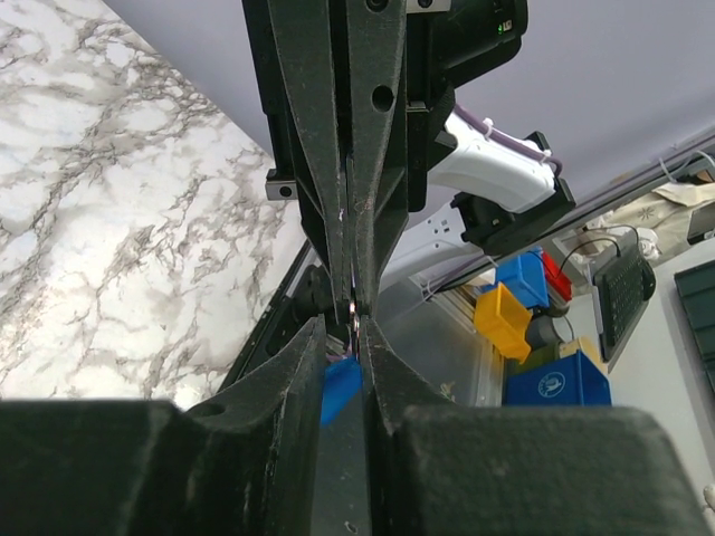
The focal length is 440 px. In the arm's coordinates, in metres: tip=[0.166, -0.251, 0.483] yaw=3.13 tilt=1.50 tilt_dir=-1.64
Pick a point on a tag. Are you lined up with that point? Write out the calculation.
Tag: at (337, 386)
Where the gripper would land if lowered vertically: (62, 490)
Offset right in the picture ~ 0.003 m
Offset up in the picture ~ -0.018 m, after correcting for the viewing angle (in raw pixels, the point is above the landing spot)
Picture right, in the arm's axes = (cos(yaw), sin(yaw)) = (cos(3.13), sin(3.13)) = (-1.000, 0.012)
Picture up, in the arm's axes = (-sin(yaw), cos(yaw)) = (-0.012, -1.000)
Move = offset right * picture right + offset up * picture up = 0.003 * (-1.000, 0.012) + (-0.018) * (-0.012, -1.000) = (-0.003, 0.018) m
Goal = tip + move = (0.166, -0.251) + (-0.003, 0.018) = (0.163, -0.233) m
Distance to move = sqrt((-0.003)**2 + 0.018**2) = 0.018 m
Lined up (within 0.02 m)? 0.018 < 0.02, so yes
